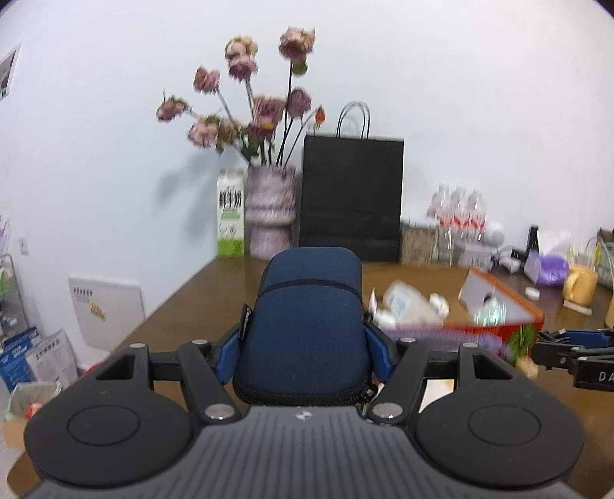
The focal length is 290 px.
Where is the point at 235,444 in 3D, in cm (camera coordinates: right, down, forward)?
(-1.4, 3.8, 4.8)

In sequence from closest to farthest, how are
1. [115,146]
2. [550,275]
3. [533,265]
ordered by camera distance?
[550,275] < [533,265] < [115,146]

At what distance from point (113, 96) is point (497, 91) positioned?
1.330 meters

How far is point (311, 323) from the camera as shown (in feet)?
0.434

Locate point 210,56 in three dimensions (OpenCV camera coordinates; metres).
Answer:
(-0.293, -0.625, 0.701)

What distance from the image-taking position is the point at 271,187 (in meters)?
0.686

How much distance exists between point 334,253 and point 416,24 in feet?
3.059

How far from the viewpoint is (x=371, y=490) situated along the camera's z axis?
0.119 ft

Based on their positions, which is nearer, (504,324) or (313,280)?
(313,280)

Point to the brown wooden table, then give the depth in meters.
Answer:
[200, 303], 0.469 meters

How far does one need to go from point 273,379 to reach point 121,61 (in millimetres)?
1157

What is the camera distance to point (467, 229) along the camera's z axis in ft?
2.465

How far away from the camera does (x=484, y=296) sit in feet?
1.369

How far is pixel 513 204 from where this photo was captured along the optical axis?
2.525ft

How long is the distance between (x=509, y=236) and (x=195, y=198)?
3.420 ft

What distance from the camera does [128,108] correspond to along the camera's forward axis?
2.456 ft

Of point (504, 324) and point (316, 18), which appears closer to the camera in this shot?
point (504, 324)

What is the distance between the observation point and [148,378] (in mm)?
73
